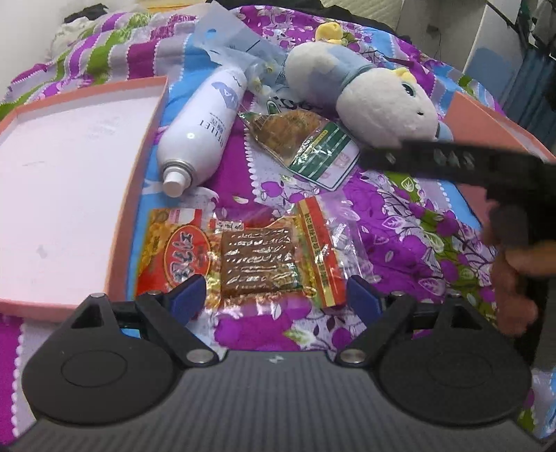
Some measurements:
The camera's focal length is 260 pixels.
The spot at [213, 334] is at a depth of 5.4 inches.
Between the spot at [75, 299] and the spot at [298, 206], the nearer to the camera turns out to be the spot at [75, 299].
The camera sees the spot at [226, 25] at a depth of 12.4 inches.
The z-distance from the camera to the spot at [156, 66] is 15.1 inches.
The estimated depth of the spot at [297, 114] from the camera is 10.8 inches.
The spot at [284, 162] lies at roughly 10.4 inches from the camera.
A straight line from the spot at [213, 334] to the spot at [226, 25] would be 16.1 inches long.
